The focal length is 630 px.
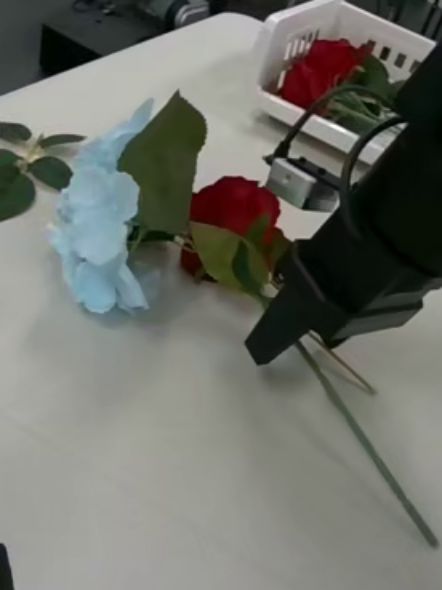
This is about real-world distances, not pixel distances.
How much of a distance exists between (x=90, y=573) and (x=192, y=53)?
2.427ft

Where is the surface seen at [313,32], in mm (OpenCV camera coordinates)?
(127, -364, 837)

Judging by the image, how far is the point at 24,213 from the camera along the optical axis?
0.53 metres

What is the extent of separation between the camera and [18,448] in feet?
1.24

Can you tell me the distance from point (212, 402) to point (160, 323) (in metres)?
0.08

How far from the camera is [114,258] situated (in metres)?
0.43

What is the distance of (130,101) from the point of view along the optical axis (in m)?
0.73

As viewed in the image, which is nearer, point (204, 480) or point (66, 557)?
point (66, 557)

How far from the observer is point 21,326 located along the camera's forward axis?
0.45 metres

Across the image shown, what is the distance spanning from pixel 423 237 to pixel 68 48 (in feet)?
7.17

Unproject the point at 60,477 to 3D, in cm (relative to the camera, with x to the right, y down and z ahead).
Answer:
(-9.1, 10.3, 37.1)

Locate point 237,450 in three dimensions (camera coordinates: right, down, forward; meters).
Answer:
(0.011, 0.099, 0.412)

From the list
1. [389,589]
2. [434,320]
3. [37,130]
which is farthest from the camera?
[37,130]

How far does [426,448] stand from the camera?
1.477ft

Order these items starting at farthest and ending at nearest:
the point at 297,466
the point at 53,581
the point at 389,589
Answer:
the point at 297,466
the point at 389,589
the point at 53,581

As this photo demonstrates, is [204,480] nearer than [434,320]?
Yes

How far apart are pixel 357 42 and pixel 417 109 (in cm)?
65.4

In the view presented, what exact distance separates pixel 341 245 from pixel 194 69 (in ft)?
1.84

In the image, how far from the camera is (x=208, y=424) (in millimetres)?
422

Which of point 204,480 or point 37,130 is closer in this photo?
point 204,480

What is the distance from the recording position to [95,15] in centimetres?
245.5

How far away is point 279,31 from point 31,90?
29.9 cm

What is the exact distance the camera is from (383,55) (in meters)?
0.90
